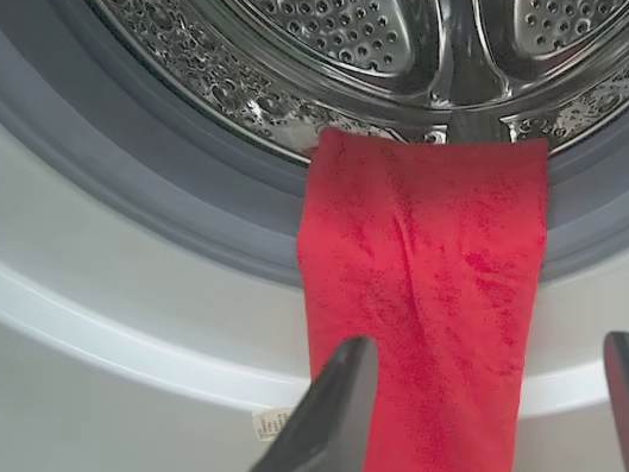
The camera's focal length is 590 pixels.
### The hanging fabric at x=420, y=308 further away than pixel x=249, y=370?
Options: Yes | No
No

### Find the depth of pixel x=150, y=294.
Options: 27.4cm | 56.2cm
27.4cm

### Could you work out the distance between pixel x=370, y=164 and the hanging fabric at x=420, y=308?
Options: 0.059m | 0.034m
0.059m

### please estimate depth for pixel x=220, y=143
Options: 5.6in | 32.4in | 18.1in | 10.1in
10.1in

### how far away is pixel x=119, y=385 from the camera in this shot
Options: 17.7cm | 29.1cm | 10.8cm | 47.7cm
29.1cm

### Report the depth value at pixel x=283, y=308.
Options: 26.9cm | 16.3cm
26.9cm

